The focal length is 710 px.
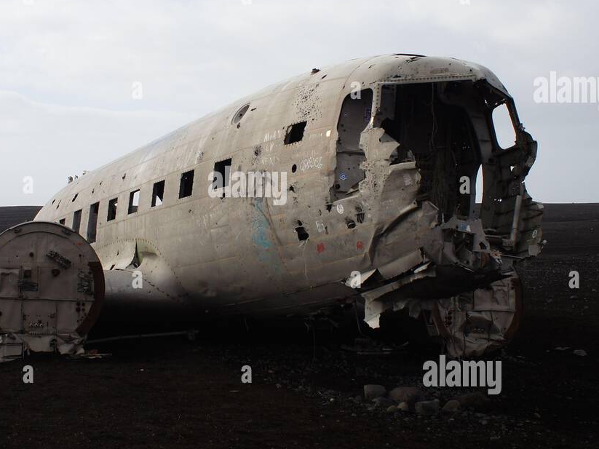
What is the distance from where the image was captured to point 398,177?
32.5 ft

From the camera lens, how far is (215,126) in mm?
13726

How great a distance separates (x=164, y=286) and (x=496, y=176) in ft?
21.4

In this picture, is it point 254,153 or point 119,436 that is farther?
point 254,153

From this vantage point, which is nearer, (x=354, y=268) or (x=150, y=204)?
(x=354, y=268)

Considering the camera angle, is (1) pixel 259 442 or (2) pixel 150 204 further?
(2) pixel 150 204

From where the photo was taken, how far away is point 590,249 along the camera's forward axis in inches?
1492

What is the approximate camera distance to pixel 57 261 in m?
12.9

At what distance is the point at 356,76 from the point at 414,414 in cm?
515

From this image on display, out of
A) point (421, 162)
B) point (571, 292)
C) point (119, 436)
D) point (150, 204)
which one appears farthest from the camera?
point (571, 292)

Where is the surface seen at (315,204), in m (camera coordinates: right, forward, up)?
(0.24, 10.79, 0.31)

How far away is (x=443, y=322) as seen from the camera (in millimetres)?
12857

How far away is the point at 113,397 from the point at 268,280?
122 inches

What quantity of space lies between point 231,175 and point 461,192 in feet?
13.3

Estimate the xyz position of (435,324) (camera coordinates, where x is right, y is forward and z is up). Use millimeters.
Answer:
(2380, 12728, -1750)

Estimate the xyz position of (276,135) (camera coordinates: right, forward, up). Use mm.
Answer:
(-390, 11815, 1476)

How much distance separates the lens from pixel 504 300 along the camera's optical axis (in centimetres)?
1361

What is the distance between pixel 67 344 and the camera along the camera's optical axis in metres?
13.0

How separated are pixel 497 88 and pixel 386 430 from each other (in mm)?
5567

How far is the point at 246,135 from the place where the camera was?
12.5 meters

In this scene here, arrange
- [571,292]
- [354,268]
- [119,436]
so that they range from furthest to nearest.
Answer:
[571,292], [354,268], [119,436]

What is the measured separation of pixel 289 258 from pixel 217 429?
315 centimetres

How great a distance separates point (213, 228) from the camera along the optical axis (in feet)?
41.3
